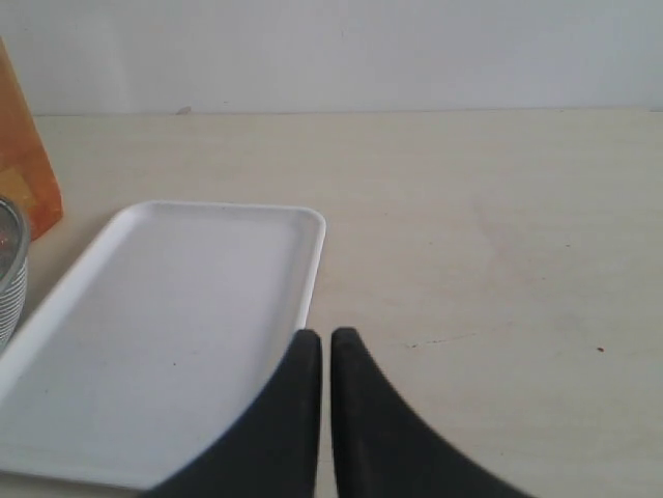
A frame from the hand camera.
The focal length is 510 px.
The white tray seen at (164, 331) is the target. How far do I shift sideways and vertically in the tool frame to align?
left 11.8 centimetres / down 13.0 centimetres
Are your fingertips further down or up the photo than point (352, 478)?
up
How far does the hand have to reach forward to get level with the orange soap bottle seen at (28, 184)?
approximately 32.3 centimetres
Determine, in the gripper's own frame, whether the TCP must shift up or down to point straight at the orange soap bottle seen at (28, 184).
down
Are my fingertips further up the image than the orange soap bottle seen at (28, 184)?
no
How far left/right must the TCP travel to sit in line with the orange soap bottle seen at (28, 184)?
left 25.1 centimetres
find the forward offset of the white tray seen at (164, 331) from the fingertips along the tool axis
approximately 22.4 centimetres
